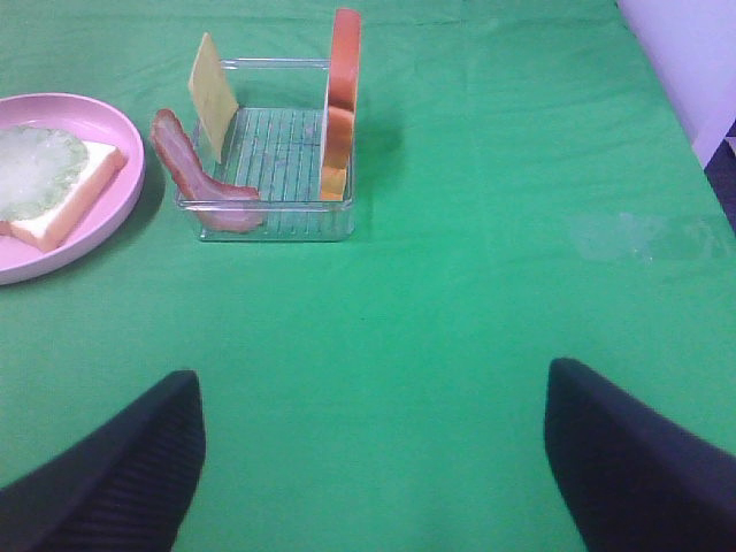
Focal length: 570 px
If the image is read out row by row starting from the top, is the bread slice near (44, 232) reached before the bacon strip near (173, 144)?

no

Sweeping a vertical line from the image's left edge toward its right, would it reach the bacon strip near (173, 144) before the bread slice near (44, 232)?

no

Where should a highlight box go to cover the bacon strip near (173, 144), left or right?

left

